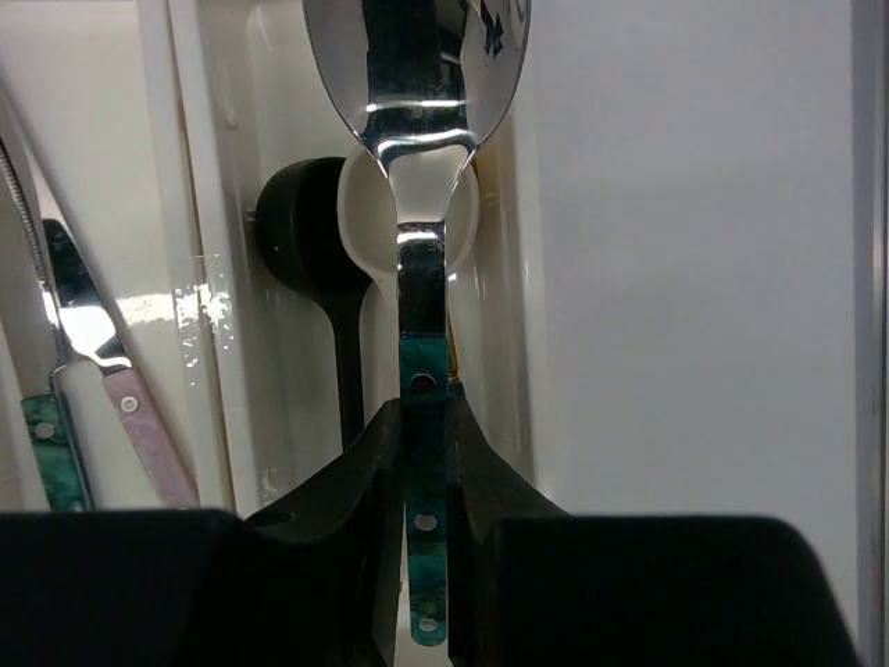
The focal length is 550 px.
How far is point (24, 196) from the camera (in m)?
0.19
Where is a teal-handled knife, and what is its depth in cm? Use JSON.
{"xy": [29, 306], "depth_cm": 19.1}
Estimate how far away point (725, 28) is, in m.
0.23
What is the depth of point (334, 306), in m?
0.19
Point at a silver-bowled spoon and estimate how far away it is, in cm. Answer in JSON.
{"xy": [418, 72], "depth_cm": 11.4}
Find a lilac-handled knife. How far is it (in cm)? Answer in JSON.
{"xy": [88, 325], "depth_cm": 19.6}
